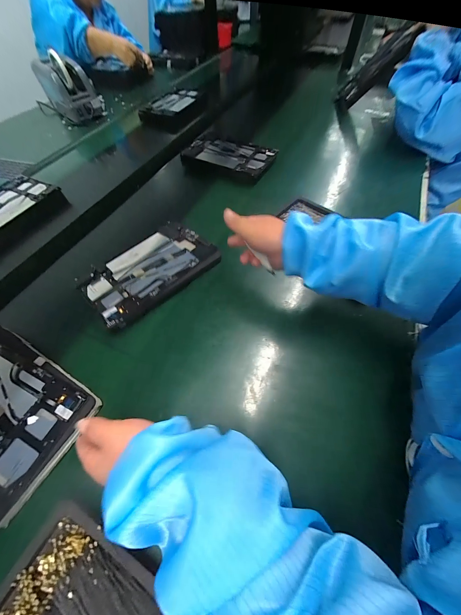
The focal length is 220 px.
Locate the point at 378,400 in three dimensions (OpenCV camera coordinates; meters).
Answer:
(0.203, 0.127, 0.306)

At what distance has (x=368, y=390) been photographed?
0.316 meters

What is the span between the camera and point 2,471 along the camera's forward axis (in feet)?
0.861

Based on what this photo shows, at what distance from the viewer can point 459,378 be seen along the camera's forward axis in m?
0.201

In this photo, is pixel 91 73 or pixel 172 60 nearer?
pixel 91 73

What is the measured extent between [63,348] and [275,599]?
1.299ft

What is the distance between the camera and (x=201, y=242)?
1.474 feet

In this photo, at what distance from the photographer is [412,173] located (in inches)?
28.47

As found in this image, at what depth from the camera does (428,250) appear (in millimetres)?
246

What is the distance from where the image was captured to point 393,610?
128 millimetres

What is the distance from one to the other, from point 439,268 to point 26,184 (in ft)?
2.821

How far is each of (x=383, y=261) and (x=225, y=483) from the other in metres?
0.280

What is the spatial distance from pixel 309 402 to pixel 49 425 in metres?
0.349

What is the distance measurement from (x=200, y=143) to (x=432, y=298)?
688mm

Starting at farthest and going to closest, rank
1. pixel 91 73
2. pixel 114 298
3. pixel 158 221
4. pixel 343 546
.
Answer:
1. pixel 91 73
2. pixel 158 221
3. pixel 114 298
4. pixel 343 546

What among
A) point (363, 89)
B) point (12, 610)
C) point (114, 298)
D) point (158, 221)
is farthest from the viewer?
point (363, 89)

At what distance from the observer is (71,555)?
225mm

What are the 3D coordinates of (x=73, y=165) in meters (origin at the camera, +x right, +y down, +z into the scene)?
(-0.655, -0.591, 0.930)

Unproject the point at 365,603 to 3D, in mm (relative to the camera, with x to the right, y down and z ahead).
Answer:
(80, 176, 133)

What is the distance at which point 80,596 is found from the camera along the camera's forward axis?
212mm

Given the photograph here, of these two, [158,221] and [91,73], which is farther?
[91,73]

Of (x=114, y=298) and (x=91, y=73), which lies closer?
(x=114, y=298)

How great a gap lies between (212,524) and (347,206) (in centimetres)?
96.5
